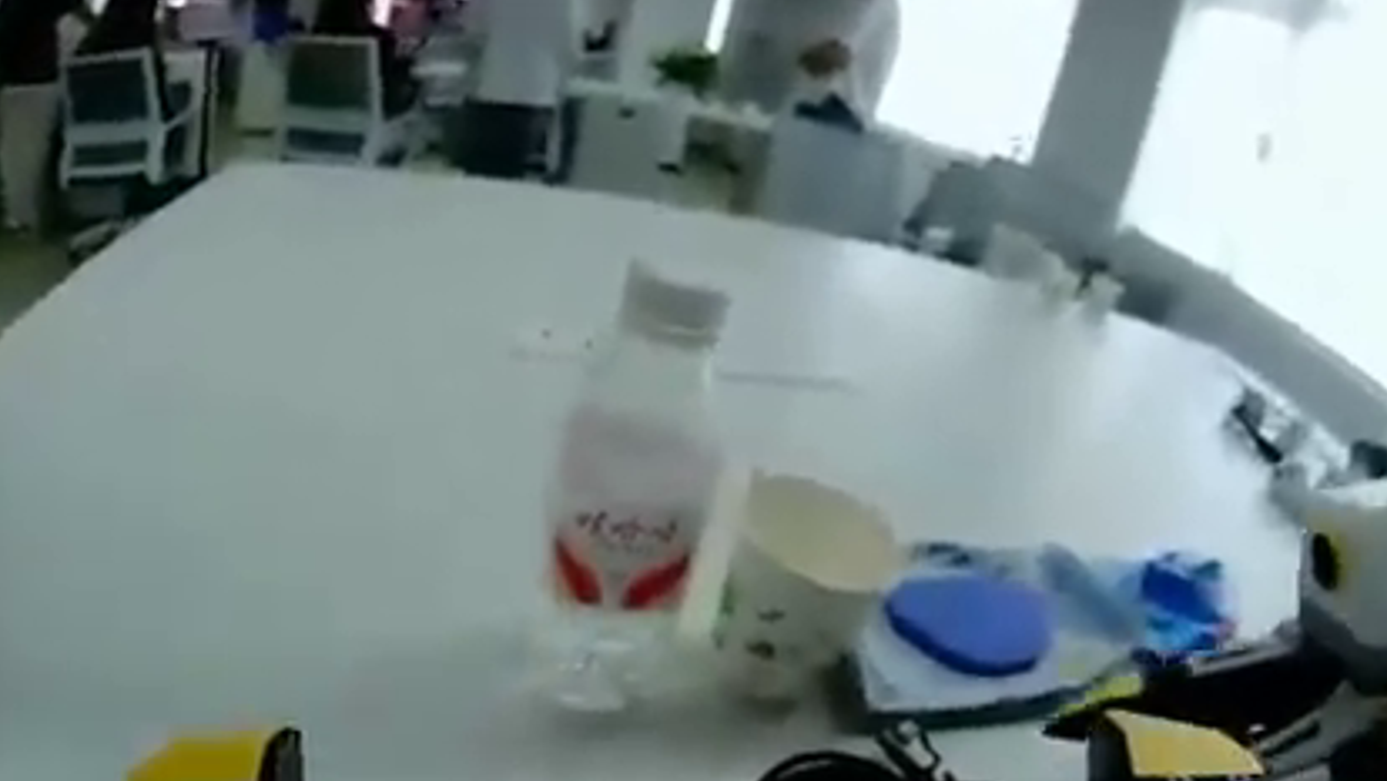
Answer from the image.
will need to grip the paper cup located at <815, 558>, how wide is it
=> 0.056 m
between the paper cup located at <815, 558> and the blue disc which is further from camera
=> the blue disc
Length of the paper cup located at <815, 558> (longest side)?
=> 0.095 m
